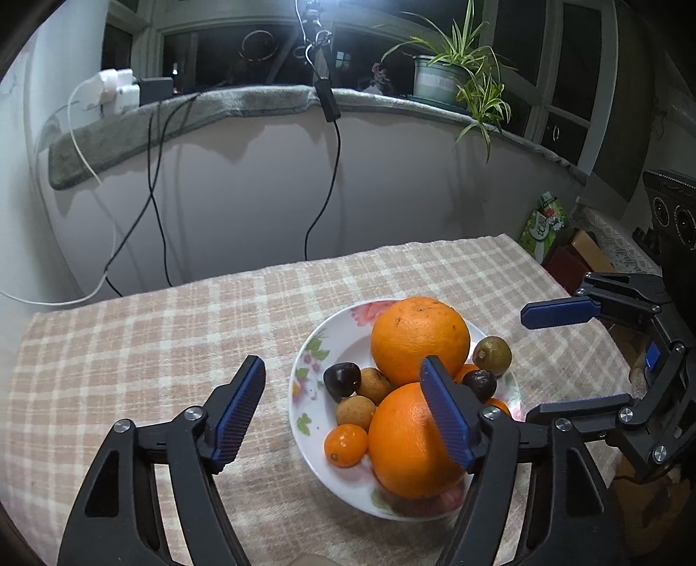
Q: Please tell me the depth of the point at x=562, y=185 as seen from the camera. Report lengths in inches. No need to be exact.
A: 26 in.
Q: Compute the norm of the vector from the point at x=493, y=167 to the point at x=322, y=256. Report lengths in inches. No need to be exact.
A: 18 in.
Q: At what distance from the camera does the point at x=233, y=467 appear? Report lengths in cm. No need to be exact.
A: 14 cm.
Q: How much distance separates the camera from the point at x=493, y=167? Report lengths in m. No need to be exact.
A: 0.52 m.
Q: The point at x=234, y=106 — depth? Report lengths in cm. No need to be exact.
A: 26 cm.
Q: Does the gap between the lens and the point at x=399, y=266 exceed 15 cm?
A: Yes.
